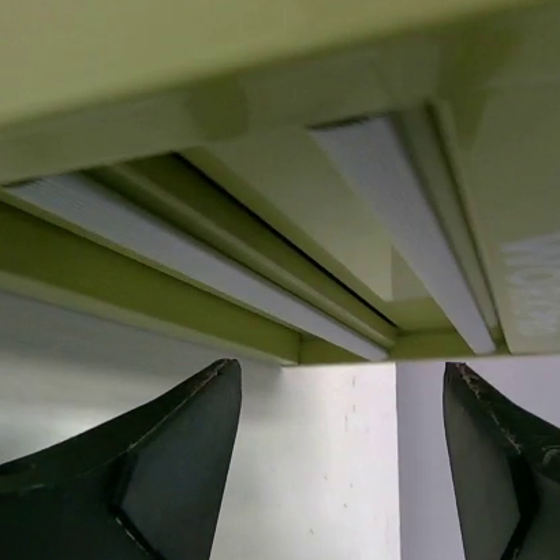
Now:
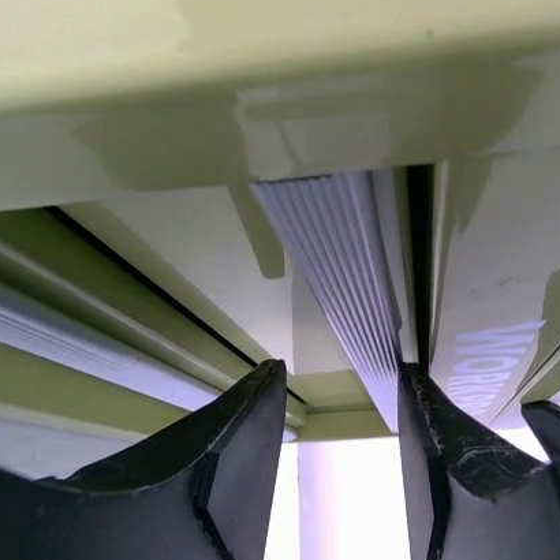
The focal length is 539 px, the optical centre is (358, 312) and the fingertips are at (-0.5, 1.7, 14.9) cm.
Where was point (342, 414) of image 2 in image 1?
[428, 337]
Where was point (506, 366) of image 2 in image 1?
[558, 278]
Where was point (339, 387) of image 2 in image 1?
[423, 312]
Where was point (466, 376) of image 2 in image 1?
[524, 288]
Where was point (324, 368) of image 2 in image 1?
[410, 293]
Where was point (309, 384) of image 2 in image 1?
[398, 309]
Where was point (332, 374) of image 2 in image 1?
[415, 301]
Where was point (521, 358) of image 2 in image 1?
out of view
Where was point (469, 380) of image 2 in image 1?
[528, 293]
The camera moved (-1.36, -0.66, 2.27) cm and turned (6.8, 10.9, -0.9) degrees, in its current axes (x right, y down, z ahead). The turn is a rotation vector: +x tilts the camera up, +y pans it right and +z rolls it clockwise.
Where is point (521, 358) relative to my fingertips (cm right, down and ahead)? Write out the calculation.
In image 1: out of view, so can't triangulate
Depth by eye: about 13.1 cm
Right of the camera = (x - centre x) * depth / focal length = (521 - 358) * 13.1 / 539 = 4.0 cm
Down from the camera = (y - centre y) * depth / focal length = (358 - 312) * 13.1 / 539 = 1.1 cm
Offset = (right, down, depth) - fingertips = (4.0, 1.1, 13.1) - (-0.5, 1.7, 14.9) = (4.5, -0.6, -1.8) cm
If I closed now, would that point be between the fingertips? maybe
